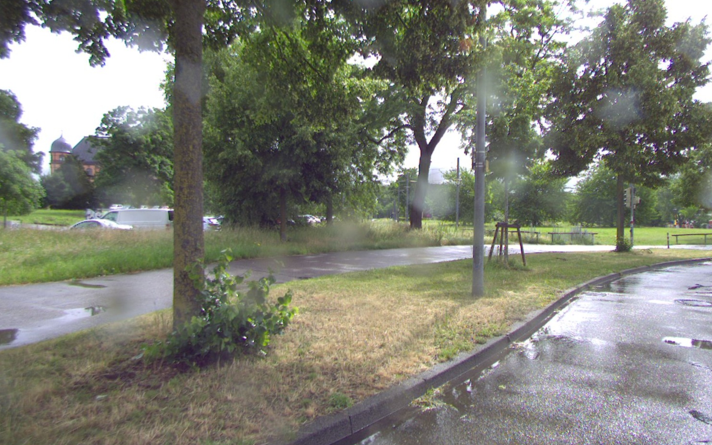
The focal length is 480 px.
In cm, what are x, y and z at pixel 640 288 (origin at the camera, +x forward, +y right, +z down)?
(1050, 628, 140)

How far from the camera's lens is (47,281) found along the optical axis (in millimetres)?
9575

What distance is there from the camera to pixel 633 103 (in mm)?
16604

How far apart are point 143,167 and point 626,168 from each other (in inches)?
2470

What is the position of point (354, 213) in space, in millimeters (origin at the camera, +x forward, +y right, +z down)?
(33684, -99, -598)

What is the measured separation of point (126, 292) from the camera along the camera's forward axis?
8503mm

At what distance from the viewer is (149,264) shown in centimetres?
1155

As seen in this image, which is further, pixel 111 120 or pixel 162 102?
pixel 111 120

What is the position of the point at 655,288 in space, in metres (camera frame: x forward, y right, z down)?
(10.54, 6.63, 1.40)

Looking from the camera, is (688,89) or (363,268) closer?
(363,268)

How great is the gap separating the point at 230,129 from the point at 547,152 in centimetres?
1305

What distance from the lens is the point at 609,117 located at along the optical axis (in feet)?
58.3

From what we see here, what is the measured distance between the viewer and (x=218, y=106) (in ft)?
54.8

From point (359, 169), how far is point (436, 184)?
145ft

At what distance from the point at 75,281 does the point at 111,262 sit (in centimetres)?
94

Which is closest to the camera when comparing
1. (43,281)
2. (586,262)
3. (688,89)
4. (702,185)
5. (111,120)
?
(43,281)

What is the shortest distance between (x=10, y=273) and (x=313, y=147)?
940 cm

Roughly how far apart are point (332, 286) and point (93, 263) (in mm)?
5486

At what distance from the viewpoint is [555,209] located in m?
64.7

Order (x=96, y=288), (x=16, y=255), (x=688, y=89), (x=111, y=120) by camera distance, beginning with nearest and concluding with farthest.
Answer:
(x=96, y=288) < (x=16, y=255) < (x=688, y=89) < (x=111, y=120)

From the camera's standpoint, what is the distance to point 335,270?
1216 cm

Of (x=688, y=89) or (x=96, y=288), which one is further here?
(x=688, y=89)

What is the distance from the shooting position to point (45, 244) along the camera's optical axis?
12790mm
